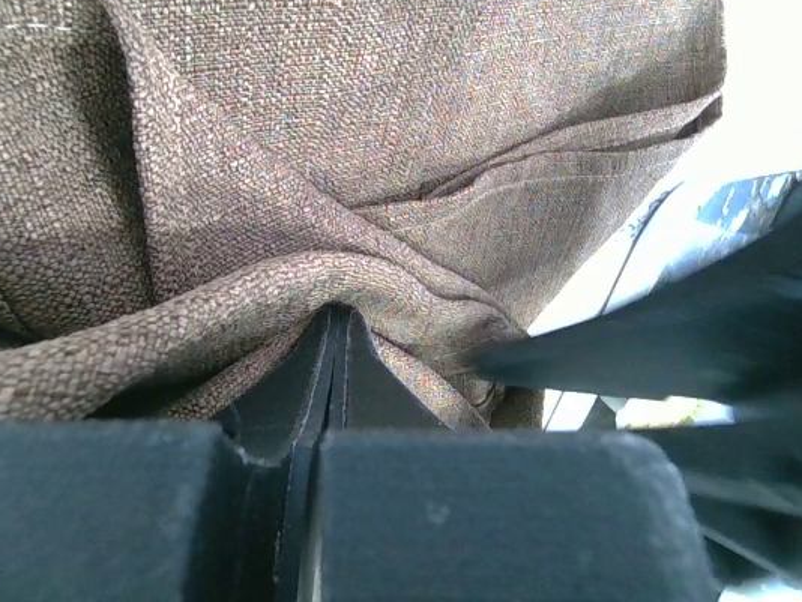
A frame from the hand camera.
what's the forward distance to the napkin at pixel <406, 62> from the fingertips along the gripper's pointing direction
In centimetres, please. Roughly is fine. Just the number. 3
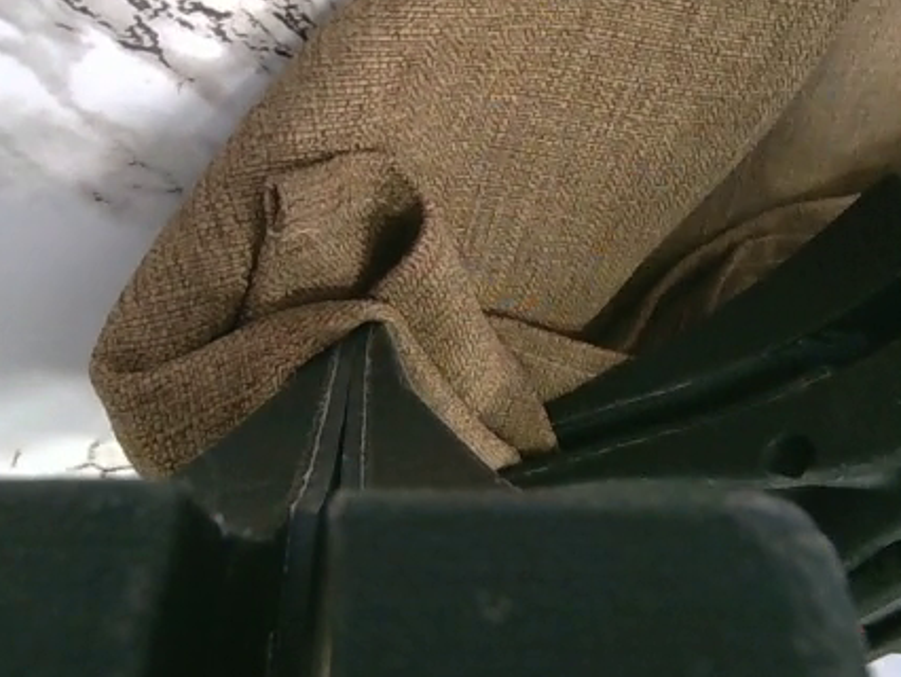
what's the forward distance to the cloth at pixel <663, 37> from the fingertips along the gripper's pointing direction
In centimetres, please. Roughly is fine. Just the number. 4
